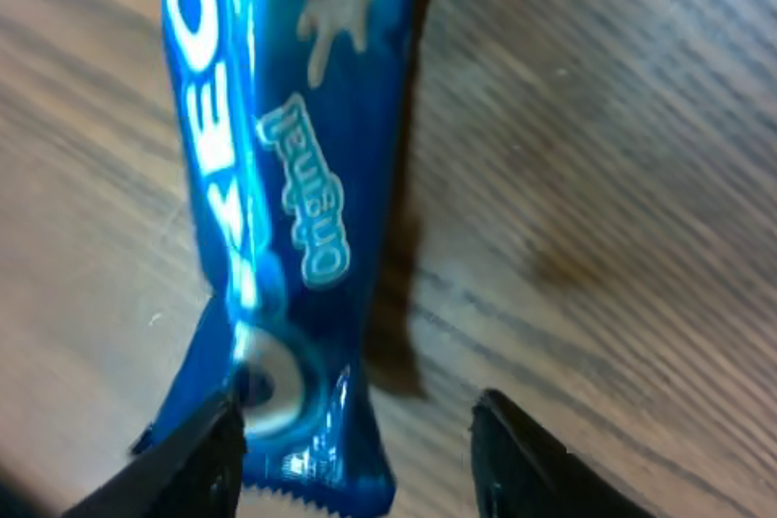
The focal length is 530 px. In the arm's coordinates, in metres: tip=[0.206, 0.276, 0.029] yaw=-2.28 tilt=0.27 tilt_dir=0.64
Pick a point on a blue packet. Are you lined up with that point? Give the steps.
Blue packet: at (285, 5)
Where the gripper would land: (366, 384)
Gap right in the picture ≈ -0.011 m
Gap up in the picture ≈ 0.068 m
Picture right, in the arm's axes = (cos(yaw), sin(yaw)) = (cos(-2.28), sin(-2.28)) = (-0.651, -0.759)
Picture up, in the arm's axes = (-sin(yaw), cos(yaw)) = (0.759, -0.651)
Move = gap right × picture right + gap up × picture up = -0.011 × (-0.651, -0.759) + 0.068 × (0.759, -0.651) = (0.059, -0.036) m
Target = tip + move = (0.206, 0.276) + (0.059, -0.036) = (0.265, 0.240) m
Length of the move = √(0.059² + (-0.036)²) = 0.069 m
Lined up (within 0.02 m)? 0.069 ≥ 0.02, so no
